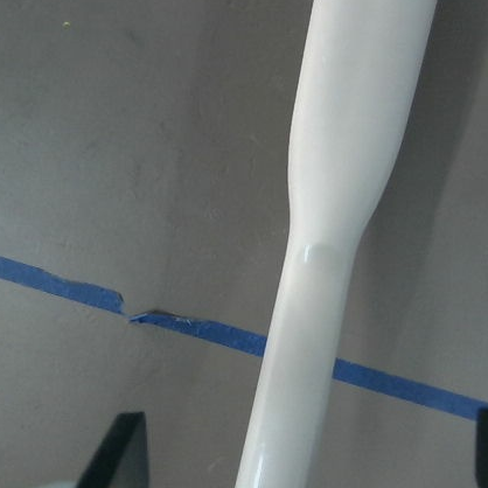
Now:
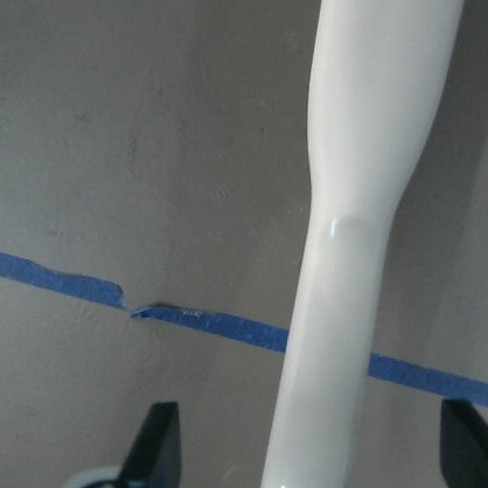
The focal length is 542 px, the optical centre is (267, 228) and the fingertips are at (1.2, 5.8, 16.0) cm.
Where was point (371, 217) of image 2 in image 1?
[339, 245]
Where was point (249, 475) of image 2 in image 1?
[230, 467]
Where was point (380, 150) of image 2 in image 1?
[347, 188]
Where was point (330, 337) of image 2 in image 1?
[302, 347]
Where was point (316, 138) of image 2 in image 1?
[295, 175]
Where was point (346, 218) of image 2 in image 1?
[317, 245]
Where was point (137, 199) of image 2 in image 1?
[138, 217]
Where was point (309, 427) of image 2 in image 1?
[281, 424]
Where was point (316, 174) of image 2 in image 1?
[294, 206]
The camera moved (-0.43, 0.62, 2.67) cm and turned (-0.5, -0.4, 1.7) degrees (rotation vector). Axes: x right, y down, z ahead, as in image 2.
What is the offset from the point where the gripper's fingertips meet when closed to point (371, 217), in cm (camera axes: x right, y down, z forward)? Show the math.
Same point in image 1: (339, 245)
Lens distortion: small
With the camera's turn undone = (339, 245) rotated by (0.5, 0.4, -1.7) degrees = (343, 238)
Parallax in x = 343 − 371 = -28 px
Pixels from centre = 343 − 267 = 76 px
Depth = (focal length × move right − pixels from centre × move ahead) / parallax = (542 × (-0.43) − 76 × 2.67) / (-28) = (-233.06 − 202.92) / (-28) = -435.98 / (-28) = 15.6 cm
Right of the camera = (x − centre x) × depth / focal length = (371 − 267) × 15.6 / 542 = 3.0 cm
Down from the camera = (y − centre y) × depth / focal length = (217 − 228) × 15.6 / 542 = -0.3 cm
Offset = (right, down, depth) − fingertips = (3.0, -0.3, 15.6) − (1.2, 5.8, 16.0) = (1.8, -6.1, -0.4) cm
Is that point where the fingertips would close? no
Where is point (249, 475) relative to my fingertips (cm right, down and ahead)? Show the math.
Same point in image 1: (230, 467)
Lens distortion: small
With the camera's turn undone = (230, 467) rotated by (0.5, 0.4, -1.7) degrees = (241, 462)
Parallax in y = 462 − 475 = -13 px
Pixels from centre = 462 − 228 = 234 px
Depth = (focal length × move down − pixels from centre × move ahead) / parallax = (542 × 0.62 − 234 × 2.67) / (-13) = (336.04 − 624.78) / (-13) = -288.74 / (-13) = 22.2 cm
Right of the camera = (x − centre x) × depth / focal length = (249 − 267) × 22.2 / 542 = -0.7 cm
Down from the camera = (y − centre y) × depth / focal length = (475 − 228) × 22.2 / 542 = 10.1 cm
Offset = (right, down, depth) − fingertips = (-0.7, 10.1, 22.2) − (1.2, 5.8, 16.0) = (-1.9, 4.3, 6.2) cm
Is that point where the fingertips would close? no
